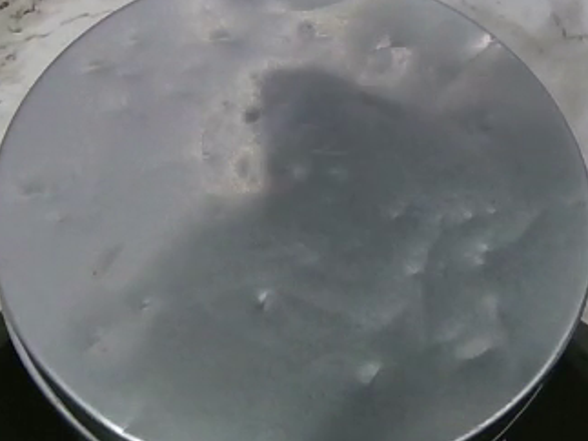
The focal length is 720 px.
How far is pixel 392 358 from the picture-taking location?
0.279ft

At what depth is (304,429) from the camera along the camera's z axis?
0.264 ft

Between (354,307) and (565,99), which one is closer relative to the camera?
(354,307)

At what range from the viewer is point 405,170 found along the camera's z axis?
9.8 centimetres

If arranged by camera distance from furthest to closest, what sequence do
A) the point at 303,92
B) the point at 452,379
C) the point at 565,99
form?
the point at 565,99 → the point at 303,92 → the point at 452,379

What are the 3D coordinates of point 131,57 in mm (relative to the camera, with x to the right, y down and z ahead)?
(-24, -24, 106)

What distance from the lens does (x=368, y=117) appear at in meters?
0.102

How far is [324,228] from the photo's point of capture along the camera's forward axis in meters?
0.093

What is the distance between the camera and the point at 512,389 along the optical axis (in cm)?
8.4

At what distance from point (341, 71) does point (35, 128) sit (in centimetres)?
4.4

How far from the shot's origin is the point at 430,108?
10.3cm

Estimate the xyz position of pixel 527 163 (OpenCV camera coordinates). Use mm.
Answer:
(33, -8, 99)

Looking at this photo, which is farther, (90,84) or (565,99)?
(565,99)

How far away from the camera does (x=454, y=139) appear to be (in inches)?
3.97

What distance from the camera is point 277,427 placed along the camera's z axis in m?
0.081

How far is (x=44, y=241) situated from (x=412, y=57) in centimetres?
5.9

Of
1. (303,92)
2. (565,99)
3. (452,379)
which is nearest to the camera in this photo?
(452,379)

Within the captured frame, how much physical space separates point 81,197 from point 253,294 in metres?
0.026

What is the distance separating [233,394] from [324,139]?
3.8 centimetres

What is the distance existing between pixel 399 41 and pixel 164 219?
0.152ft

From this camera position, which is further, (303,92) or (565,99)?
(565,99)

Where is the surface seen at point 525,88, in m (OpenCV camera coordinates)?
(0.035, -0.020, 0.106)

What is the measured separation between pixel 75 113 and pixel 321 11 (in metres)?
0.041
